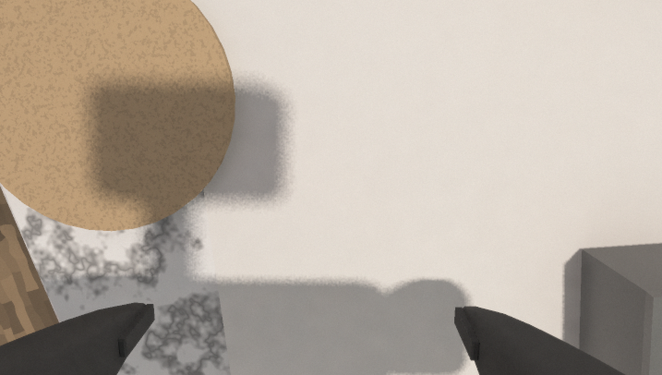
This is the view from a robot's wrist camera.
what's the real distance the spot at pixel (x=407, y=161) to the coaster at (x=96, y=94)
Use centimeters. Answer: My estimate is 10.5cm.
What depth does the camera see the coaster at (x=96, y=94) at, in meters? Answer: About 0.163m from the camera.
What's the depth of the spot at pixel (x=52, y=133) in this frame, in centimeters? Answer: Looks like 16.6cm.
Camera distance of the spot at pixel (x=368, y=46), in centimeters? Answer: 16.3cm from the camera.
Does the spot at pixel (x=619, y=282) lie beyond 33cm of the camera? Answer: No
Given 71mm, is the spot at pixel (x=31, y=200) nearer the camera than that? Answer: No
